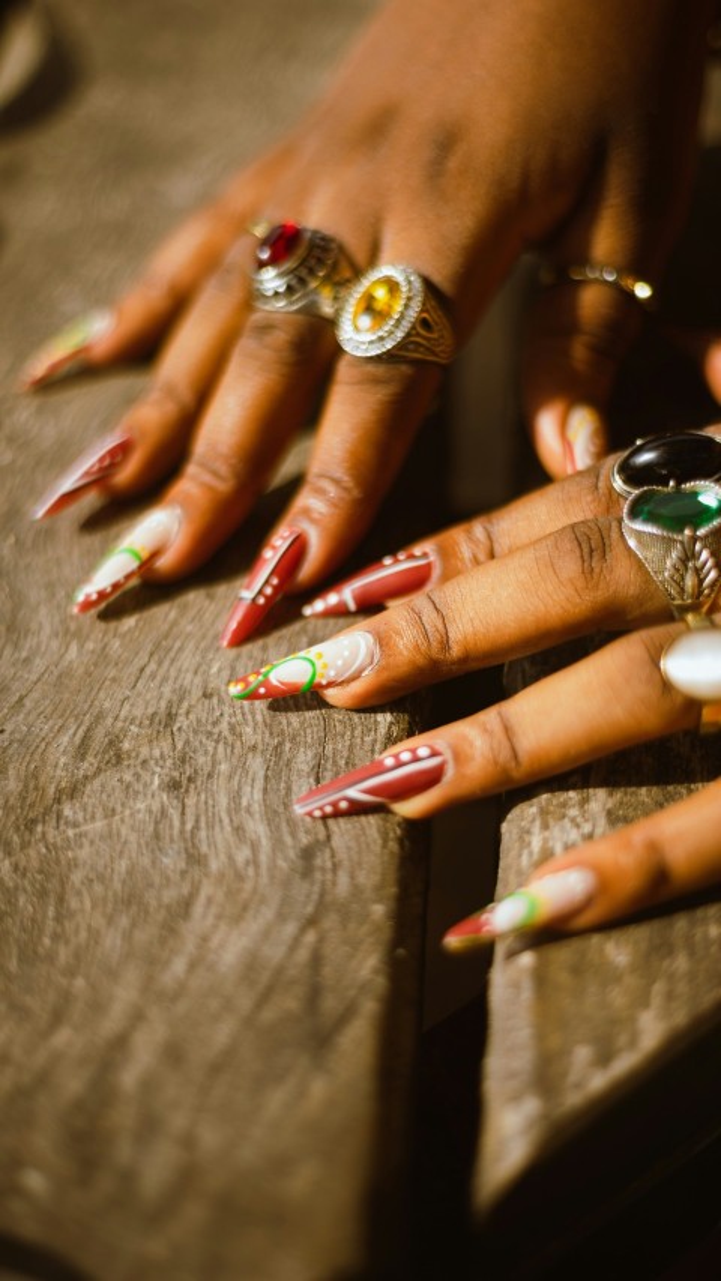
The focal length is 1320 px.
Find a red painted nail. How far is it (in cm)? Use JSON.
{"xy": [376, 783], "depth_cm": 19.7}
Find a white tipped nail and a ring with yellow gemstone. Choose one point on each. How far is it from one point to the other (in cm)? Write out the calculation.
White tipped nail: at (129, 557), depth ≈ 24.0 cm
Ring with yellow gemstone: at (394, 317), depth ≈ 23.9 cm
Offset in the image plane ≈ 6.5 cm
Depth offset = 24.0 - 23.9 = 0.1 cm
Distance = √(offset in the image plane² + depth offset²) = √(6.5² + 0.1²) = 6.5 cm
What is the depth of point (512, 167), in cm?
25.0
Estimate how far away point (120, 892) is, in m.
0.19
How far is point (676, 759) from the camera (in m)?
0.20
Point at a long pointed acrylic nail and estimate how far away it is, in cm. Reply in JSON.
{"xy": [526, 909], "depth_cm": 18.2}
